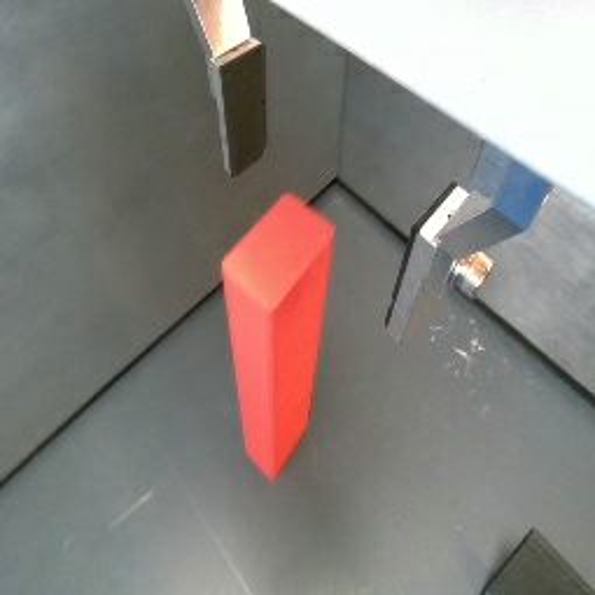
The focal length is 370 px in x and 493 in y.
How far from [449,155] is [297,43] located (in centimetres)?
15.9

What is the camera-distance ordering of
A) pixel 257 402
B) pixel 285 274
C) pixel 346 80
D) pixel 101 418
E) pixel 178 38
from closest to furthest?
pixel 285 274
pixel 257 402
pixel 101 418
pixel 178 38
pixel 346 80

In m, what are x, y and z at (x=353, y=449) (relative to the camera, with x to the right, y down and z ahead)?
(0.040, 0.081, 0.261)

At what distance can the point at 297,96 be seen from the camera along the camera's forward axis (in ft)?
1.126

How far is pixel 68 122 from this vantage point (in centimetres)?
24.3

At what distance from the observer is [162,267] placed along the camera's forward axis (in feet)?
0.930

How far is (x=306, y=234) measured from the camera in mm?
145

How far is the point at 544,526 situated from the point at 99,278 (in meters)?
0.333

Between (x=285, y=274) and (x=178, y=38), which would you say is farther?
(x=178, y=38)

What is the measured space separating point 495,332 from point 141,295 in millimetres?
293

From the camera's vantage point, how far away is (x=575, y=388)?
0.293 m

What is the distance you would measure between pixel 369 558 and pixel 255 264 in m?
0.174

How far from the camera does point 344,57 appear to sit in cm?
37.6

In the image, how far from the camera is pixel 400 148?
1.152ft

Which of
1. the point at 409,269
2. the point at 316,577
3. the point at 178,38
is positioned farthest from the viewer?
the point at 178,38

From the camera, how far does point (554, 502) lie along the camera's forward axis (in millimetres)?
251

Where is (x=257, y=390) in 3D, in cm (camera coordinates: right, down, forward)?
(-1.9, 3.4, 17.6)

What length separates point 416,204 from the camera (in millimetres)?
345

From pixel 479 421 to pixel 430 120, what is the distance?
20.2 cm

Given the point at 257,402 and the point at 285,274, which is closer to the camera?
the point at 285,274

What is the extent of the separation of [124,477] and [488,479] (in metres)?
0.252

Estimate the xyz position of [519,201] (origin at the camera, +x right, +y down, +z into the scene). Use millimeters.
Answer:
(50, -16, 83)

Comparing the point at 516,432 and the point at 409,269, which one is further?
the point at 516,432
